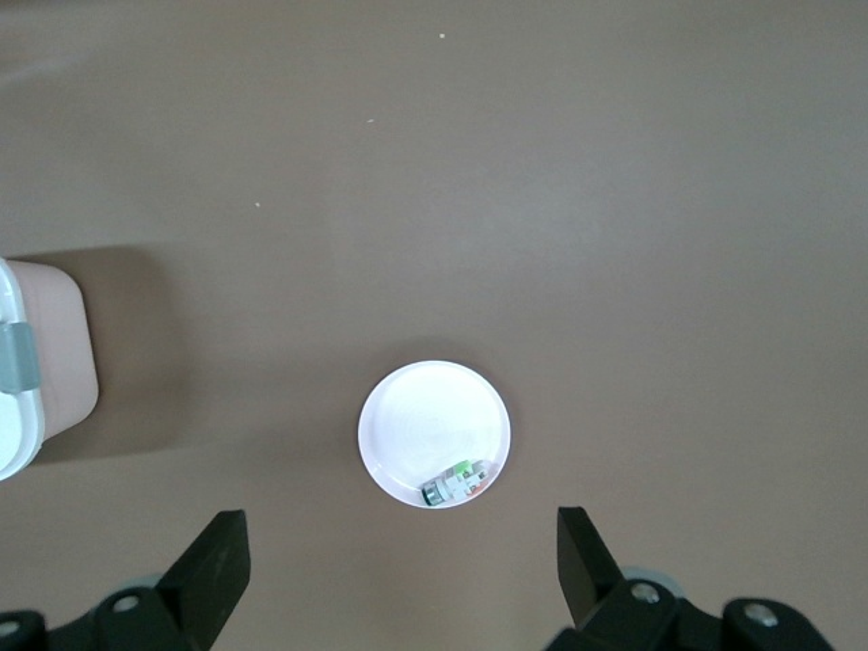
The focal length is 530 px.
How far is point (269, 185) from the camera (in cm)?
62.5
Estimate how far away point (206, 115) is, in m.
0.618
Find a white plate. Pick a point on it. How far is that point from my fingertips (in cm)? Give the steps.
Where the fingertips would meet: pixel (402, 518), depth ≈ 16.4 cm
White plate: pixel (436, 414), depth ≈ 64.6 cm
Forward = object depth - fingertip depth = 64.6 - 16.4 = 48.2 cm
Right of the fingertips ≈ 0.9 cm
Down from the fingertips ≈ 4.7 cm
Total distance = √(forward² + right² + down²) = √(48.2² + 0.9² + 4.7²) = 48.4 cm
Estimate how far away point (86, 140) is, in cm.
62.0
